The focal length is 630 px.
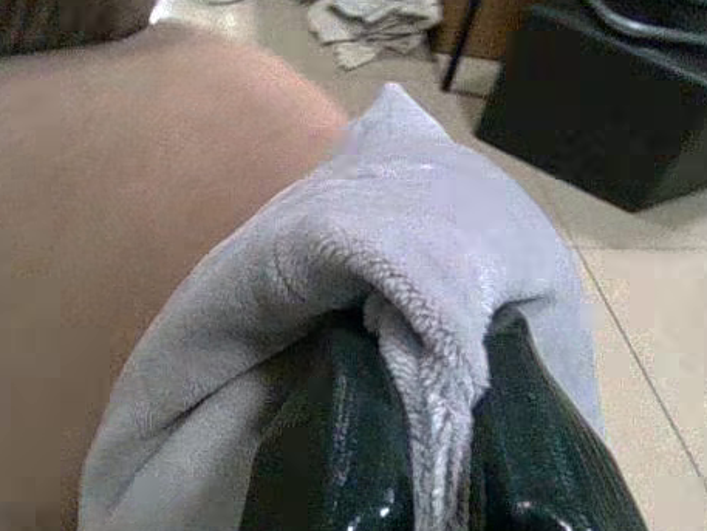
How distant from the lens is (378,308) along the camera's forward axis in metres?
0.073

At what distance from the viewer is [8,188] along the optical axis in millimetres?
495

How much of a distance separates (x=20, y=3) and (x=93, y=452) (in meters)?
0.658

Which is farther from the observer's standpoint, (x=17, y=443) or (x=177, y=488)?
(x=17, y=443)

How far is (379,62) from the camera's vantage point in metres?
1.505

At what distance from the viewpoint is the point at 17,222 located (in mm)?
473

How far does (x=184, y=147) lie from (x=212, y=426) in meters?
0.500

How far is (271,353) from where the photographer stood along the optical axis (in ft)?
0.319

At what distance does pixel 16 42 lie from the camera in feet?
2.165

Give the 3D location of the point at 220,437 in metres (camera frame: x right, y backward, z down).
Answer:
(-0.021, -0.099, 0.027)

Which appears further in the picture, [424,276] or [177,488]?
[177,488]

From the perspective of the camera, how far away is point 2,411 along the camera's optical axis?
15.04 inches

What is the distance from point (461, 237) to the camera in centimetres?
8.2

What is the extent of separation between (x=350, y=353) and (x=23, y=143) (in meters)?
0.554

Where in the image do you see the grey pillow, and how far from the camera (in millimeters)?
[404, 237], 76 millimeters

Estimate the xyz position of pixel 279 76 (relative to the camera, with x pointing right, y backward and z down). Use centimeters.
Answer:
(-8.2, -70.0, -20.9)

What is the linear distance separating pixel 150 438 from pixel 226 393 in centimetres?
2.3

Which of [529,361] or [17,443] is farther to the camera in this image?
[17,443]
